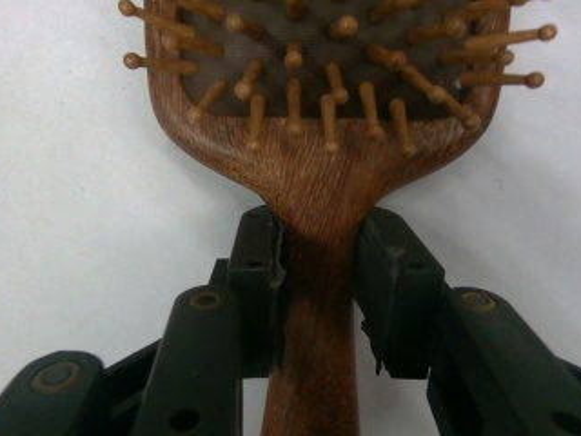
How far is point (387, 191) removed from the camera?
0.279 feet

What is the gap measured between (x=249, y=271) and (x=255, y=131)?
1.07 inches

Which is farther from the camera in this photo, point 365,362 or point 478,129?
point 365,362

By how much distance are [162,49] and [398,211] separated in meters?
0.07

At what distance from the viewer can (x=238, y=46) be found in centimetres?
7.4

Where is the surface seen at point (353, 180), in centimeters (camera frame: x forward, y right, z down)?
(8.2, 1.3, -0.8)

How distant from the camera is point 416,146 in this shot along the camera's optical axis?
8.1cm

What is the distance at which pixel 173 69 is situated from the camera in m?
0.07

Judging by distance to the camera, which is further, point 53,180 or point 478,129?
point 53,180

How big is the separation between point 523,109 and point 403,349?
0.07m

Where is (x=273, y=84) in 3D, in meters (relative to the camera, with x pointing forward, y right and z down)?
(0.077, -0.003, -0.026)

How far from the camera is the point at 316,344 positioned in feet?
0.28

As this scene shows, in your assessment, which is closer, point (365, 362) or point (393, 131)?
point (393, 131)

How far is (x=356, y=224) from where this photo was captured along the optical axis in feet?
0.28

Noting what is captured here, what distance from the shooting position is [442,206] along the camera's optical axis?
0.355 feet

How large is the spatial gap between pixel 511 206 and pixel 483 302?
0.169 ft

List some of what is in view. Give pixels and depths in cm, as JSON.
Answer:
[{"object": "brown wooden paddle hairbrush", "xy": [322, 128], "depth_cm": 7.9}]

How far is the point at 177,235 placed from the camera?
10.6cm
